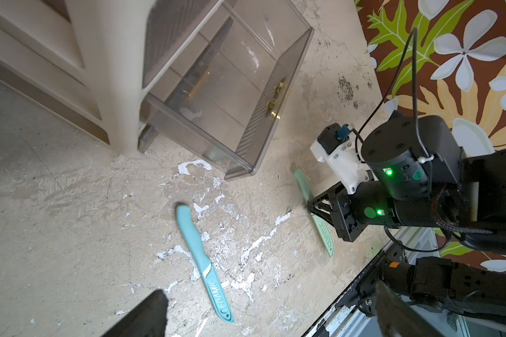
would 25 cm of forward travel leave the gripper short of the light blue knife at (x=190, y=233)
No

How far do the fingertips need to slide left or right to match up with the light blue knife at (x=190, y=233)?
10.9 cm to the left

